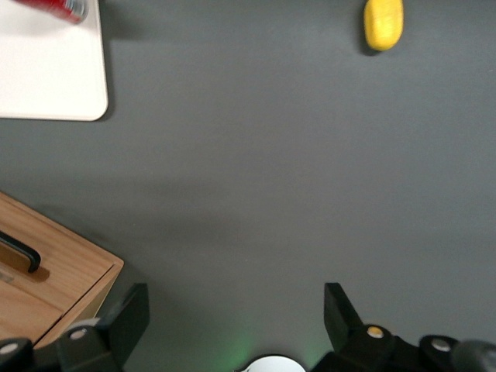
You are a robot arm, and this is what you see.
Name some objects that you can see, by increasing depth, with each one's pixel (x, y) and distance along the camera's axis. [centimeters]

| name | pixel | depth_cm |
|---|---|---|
| yellow lemon | [384, 19] | 41.4 |
| wooden box | [74, 277] | 48.8 |
| white tray | [51, 67] | 49.1 |

